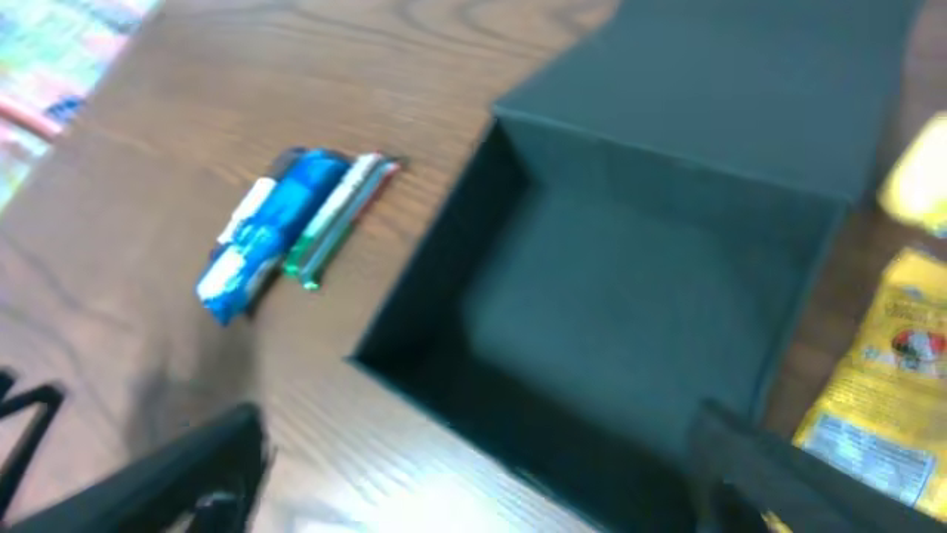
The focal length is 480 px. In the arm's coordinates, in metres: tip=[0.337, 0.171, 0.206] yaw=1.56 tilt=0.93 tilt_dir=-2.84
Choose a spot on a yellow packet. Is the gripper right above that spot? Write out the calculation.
Yellow packet: at (873, 428)
Spot straight below the gripper: (609, 475)
Error right in the image: about 0.123 m
Error up in the image: about 0.018 m
Image right, in the arm's axes = (cos(yaw), sin(yaw)) = (cos(1.56), sin(1.56)) = (0.011, 1.000)
Image up, in the arm's axes = (-sin(yaw), cos(yaw)) = (-1.000, 0.011)
Move = error right * image right + error up * image up = 0.123 * (0.011, 1.000) + 0.018 * (-1.000, 0.011) = (-0.017, 0.123) m
Target = tip + move = (0.337, 0.171) + (-0.017, 0.123) = (0.320, 0.294) m
Distance to move = sqrt((-0.017)^2 + 0.123^2) = 0.124 m
Lined up (within 0.02 m)? 0.124 >= 0.02, so no
